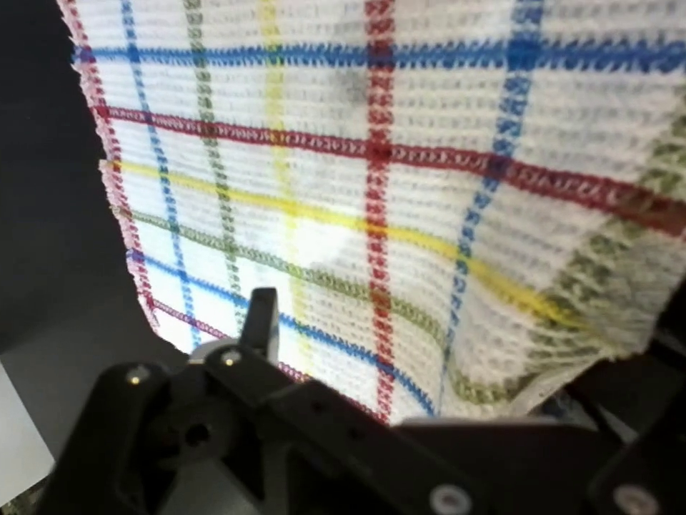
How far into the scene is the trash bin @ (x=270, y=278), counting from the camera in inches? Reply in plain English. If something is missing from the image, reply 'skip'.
skip
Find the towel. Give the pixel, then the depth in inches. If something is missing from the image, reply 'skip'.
(x=321, y=179), 7.5 inches
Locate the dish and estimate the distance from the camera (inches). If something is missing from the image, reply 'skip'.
skip
